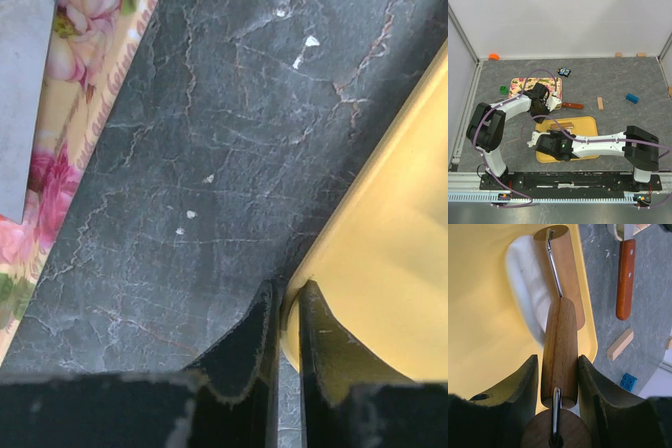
Input: The surface at (179, 367) and the surface at (361, 66): which of them is farther from the lens?
Output: Looks like the surface at (179, 367).
Input: I'm wondering how far the surface at (193, 221) is from the surface at (115, 312).
Output: About 4.9 cm apart.
Input: How far is it from the surface at (82, 104) over to the surface at (179, 367)?
Output: Best guess: 10.4 cm.
Input: Tell me the distance from the viewpoint to the surface at (115, 312).
Output: 16.6 cm or so.
